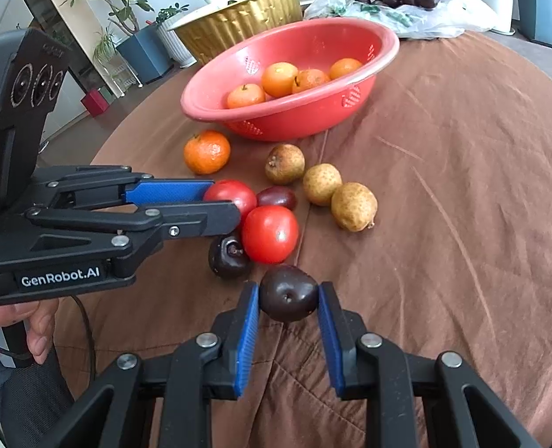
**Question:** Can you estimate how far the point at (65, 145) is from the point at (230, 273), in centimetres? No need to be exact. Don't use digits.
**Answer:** three hundred fifty-three centimetres

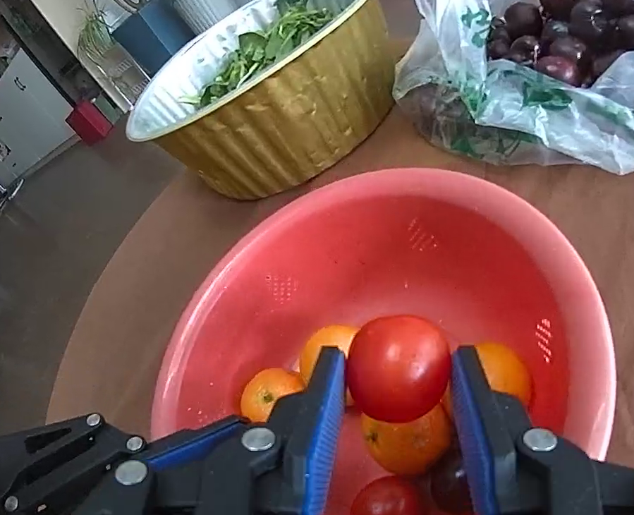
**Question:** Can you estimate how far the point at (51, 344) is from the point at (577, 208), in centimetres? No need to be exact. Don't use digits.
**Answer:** one hundred ninety-five centimetres

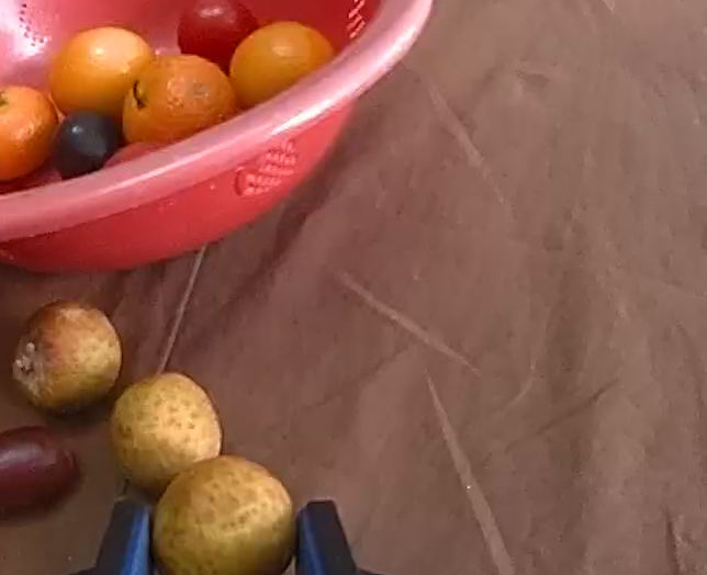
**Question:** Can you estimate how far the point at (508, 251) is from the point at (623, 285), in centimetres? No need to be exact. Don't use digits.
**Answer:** three centimetres

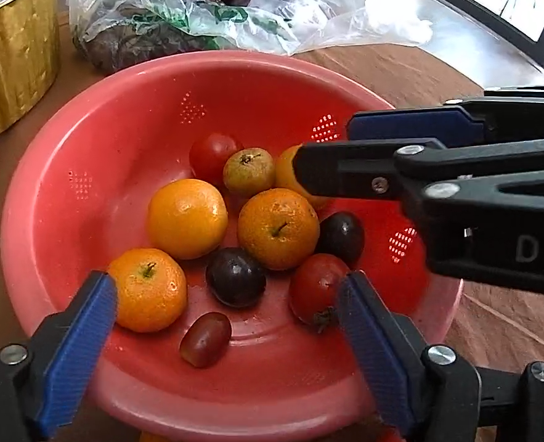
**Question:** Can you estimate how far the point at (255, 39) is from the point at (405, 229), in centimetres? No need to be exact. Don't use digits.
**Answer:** eighteen centimetres

